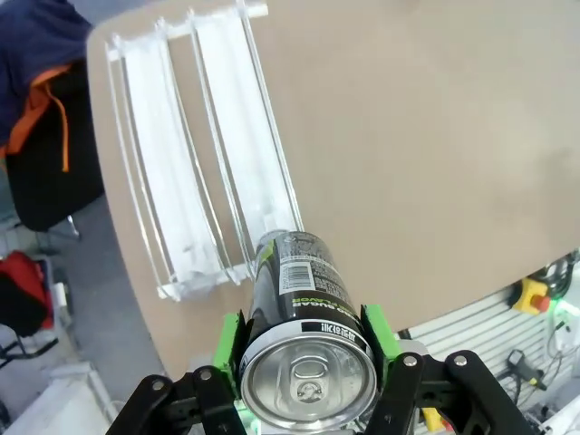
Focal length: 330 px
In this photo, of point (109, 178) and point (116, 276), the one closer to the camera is point (109, 178).
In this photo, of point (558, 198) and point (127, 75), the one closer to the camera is point (127, 75).
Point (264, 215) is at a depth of 0.44 m.
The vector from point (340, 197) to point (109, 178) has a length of 0.34 m.
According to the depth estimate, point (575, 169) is 0.51 m from the camera.
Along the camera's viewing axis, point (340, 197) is 0.46 m out.
